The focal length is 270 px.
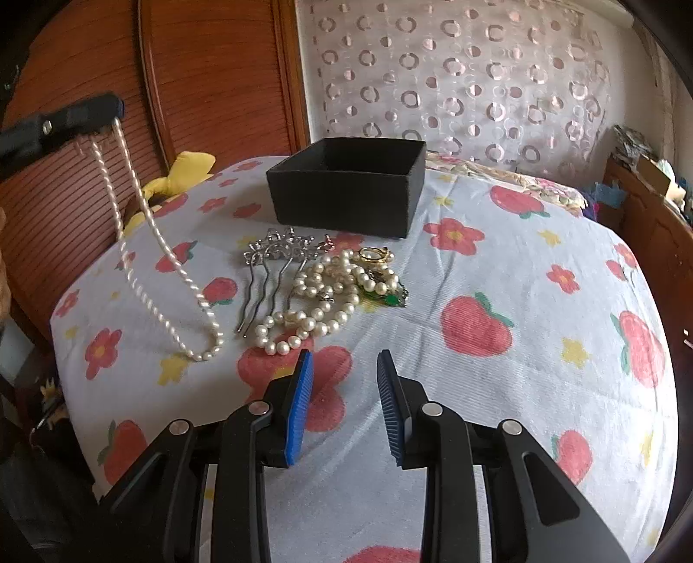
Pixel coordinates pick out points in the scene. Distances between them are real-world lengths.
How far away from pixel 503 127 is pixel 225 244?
2.00m

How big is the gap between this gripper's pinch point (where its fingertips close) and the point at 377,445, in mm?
43

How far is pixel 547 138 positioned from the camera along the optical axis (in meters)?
1.23

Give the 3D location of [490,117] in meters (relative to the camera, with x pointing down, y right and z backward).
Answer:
(-1.219, 1.014, -1.362)

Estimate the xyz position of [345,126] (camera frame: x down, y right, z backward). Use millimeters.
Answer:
(-1367, 1, -1904)

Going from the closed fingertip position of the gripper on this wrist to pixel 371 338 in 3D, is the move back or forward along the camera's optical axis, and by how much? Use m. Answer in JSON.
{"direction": "forward", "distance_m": 0.022}

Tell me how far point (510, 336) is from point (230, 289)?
19.8cm

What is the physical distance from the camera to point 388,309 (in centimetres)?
16.5

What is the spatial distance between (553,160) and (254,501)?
2.21 metres

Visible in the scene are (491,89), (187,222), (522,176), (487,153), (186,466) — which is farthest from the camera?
(487,153)

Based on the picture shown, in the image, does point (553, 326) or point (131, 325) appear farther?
point (131, 325)

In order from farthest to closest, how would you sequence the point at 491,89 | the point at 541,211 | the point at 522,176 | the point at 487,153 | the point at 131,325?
1. the point at 487,153
2. the point at 491,89
3. the point at 522,176
4. the point at 541,211
5. the point at 131,325

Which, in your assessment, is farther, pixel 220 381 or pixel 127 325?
pixel 127 325

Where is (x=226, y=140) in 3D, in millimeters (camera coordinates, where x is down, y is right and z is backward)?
(-604, -474, -867)

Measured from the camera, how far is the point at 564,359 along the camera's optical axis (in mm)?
122

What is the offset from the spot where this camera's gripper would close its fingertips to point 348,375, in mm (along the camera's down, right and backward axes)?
(7, 0, -7)

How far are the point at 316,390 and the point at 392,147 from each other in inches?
10.32

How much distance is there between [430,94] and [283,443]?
2097 mm

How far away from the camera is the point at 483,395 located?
118mm

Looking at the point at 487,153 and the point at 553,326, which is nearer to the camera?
the point at 553,326

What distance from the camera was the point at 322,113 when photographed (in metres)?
1.89

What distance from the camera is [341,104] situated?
5.802ft

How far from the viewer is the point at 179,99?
59.3 cm

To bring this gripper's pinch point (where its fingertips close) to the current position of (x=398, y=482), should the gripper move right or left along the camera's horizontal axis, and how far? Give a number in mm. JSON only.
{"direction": "right", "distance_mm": 22}

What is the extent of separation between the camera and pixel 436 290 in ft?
0.57

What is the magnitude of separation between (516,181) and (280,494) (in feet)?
4.30

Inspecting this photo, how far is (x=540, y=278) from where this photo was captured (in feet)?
0.57
